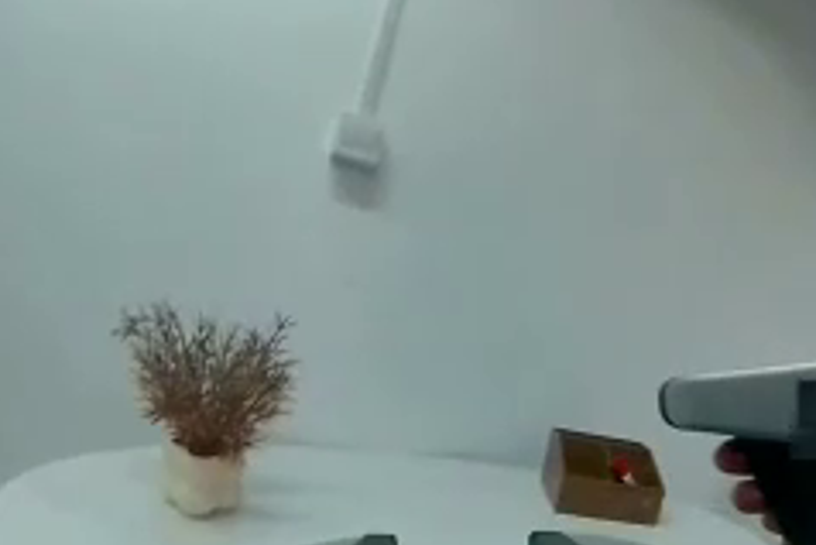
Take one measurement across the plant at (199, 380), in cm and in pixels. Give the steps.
Actual size ≈ 18.8 cm
Edge pixels: (138, 380), (293, 380)
Size in pixels = 293 − 138 = 155 px
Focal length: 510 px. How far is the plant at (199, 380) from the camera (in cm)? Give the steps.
Distance = focal length × actual size / size in pixels = 510 × 18.8 / 155 = 61.9 cm
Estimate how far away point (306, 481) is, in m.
0.78
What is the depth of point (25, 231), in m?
0.74
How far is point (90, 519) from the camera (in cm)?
49.7
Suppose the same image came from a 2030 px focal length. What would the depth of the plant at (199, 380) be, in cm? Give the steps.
Distance = focal length × actual size / size in pixels = 2030 × 18.8 / 155 = 246.2 cm
